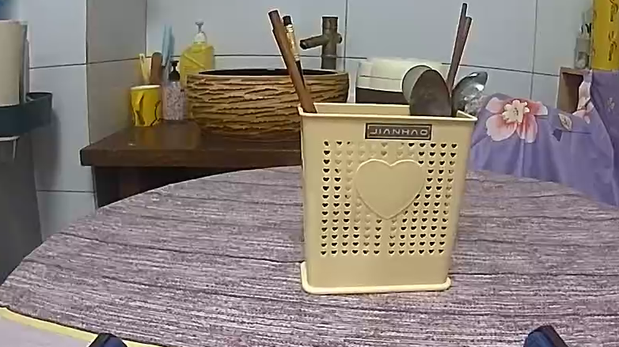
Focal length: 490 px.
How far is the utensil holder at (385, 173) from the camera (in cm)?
40.6
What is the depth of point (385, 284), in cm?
41.4
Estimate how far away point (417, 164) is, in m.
0.378
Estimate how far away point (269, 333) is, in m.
0.349
